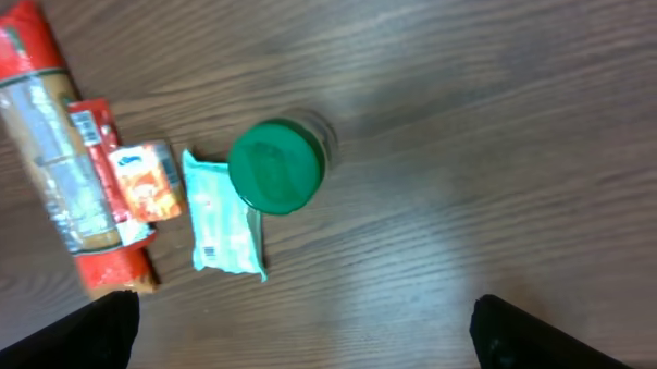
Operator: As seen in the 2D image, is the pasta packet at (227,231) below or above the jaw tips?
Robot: Above
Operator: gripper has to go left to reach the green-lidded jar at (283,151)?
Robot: Yes
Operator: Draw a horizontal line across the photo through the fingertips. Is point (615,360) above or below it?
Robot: Below
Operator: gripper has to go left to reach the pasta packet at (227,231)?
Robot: Yes
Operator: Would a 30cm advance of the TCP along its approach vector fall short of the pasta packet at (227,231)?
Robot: No
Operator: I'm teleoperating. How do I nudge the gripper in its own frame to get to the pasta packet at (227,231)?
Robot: Left: 76mm; down: 111mm; forward: 215mm
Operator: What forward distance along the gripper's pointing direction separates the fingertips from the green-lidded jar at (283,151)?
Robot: 153mm
